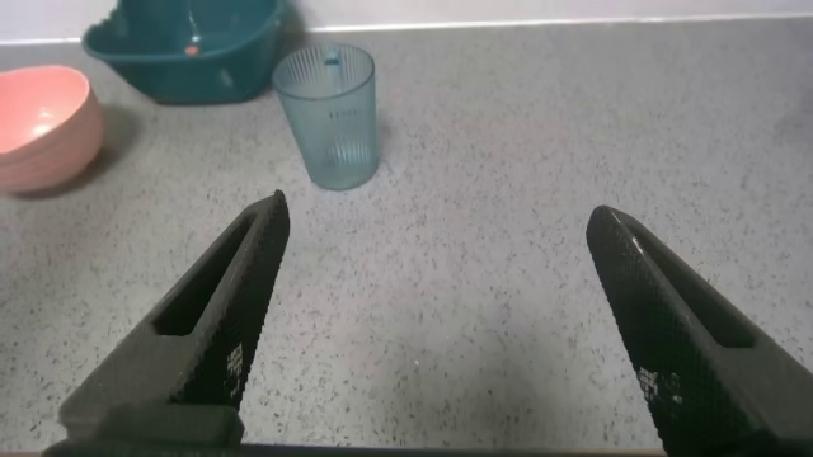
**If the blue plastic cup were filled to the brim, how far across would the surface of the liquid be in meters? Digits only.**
0.080

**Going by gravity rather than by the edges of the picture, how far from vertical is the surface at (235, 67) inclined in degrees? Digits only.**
21

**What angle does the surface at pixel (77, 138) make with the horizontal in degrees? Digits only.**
74

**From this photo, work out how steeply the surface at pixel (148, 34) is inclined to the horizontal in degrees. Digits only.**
70

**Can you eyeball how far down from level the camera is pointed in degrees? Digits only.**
51

